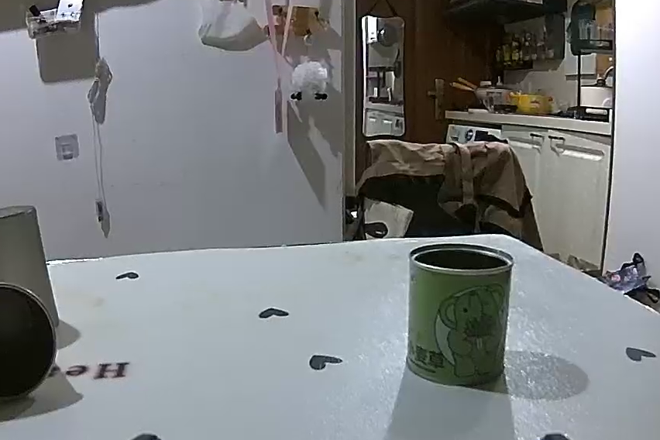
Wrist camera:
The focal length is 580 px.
Input: Longest visible extent of the green cup at (461, 285)?
Output: 10.7 cm
Input: need width of the green cup at (461, 285)
Output: 6.9 cm
